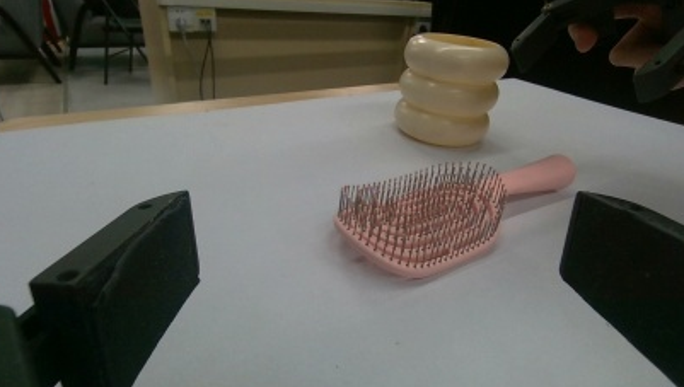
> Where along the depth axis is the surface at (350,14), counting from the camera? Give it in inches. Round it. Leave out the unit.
67
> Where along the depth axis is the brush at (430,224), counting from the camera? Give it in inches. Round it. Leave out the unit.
9
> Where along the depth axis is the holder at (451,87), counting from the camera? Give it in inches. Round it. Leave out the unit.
14
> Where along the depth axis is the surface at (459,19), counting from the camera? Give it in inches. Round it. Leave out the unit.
58
